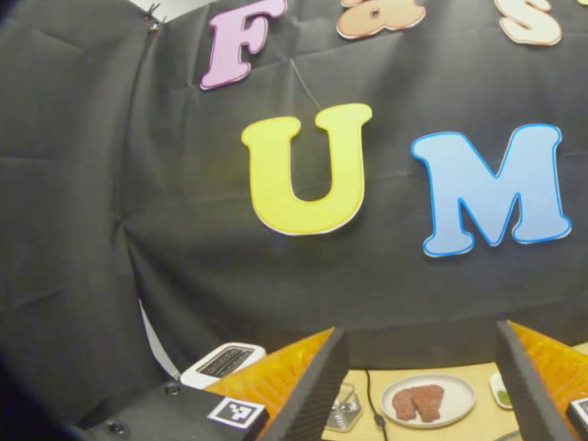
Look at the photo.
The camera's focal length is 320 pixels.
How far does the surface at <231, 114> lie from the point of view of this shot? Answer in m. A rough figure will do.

0.92 m

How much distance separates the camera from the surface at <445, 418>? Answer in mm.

510 mm

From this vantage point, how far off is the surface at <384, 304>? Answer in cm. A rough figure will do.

77 cm

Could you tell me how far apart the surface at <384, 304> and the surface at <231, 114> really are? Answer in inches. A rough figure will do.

30 in

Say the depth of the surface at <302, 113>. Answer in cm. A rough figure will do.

83 cm

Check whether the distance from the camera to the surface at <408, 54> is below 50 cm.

Nope

